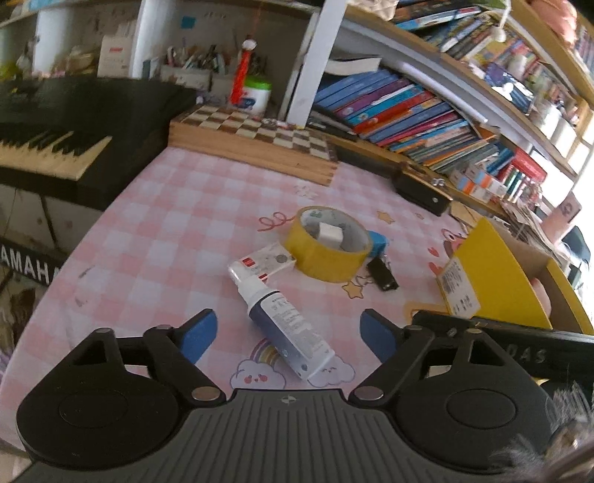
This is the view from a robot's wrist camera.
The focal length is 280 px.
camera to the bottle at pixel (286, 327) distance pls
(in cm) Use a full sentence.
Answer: The scene depth at the bottle at pixel (286, 327) is 20.0 cm.
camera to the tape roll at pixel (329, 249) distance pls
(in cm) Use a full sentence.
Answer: The scene depth at the tape roll at pixel (329, 249) is 26.8 cm.
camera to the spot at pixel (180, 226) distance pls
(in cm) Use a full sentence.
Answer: The scene depth at the spot at pixel (180, 226) is 28.8 cm.
